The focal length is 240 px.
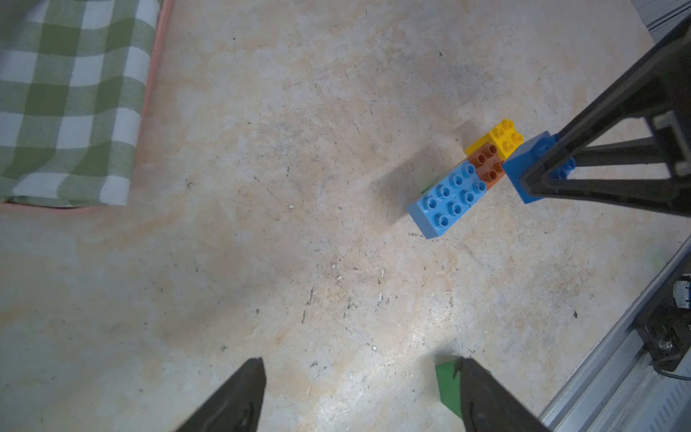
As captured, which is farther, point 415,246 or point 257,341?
point 415,246

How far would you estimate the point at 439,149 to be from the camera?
26.7 cm

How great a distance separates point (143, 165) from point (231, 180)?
6.6cm

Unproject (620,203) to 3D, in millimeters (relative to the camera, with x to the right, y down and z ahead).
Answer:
(129, -11, 116)

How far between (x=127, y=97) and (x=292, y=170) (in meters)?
0.12

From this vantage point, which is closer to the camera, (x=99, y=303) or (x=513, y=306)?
(x=99, y=303)

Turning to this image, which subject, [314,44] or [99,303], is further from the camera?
[314,44]

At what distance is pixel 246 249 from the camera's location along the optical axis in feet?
0.66

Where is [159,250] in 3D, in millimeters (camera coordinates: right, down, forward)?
(-149, 17, 186)

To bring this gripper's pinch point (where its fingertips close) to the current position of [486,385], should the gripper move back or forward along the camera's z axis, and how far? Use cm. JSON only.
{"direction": "back", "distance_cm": 2.0}

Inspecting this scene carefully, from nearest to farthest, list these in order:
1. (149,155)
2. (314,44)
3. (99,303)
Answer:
(99,303) < (149,155) < (314,44)

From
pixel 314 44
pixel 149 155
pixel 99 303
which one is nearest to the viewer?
pixel 99 303

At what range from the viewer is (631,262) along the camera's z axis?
319 mm

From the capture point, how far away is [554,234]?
292 mm

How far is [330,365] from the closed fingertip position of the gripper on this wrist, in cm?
12.6

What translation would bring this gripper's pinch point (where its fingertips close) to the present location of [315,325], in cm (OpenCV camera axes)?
(-3.1, 2.9, 11.1)

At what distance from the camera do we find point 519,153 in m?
0.16

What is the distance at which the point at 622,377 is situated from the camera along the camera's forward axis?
284 millimetres

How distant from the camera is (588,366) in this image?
0.27 m

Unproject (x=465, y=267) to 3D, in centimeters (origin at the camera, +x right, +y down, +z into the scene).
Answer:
(11.8, 4.0, 25.2)

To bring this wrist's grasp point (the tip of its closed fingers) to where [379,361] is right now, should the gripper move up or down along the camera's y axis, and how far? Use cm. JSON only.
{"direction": "down", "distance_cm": 6.2}

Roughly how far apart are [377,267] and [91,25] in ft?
0.97

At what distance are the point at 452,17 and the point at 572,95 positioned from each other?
20.3 cm

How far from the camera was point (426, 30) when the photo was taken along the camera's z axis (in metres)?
0.29

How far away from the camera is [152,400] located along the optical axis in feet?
0.56

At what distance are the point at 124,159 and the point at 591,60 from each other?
589 mm

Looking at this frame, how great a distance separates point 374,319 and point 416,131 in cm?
18.8
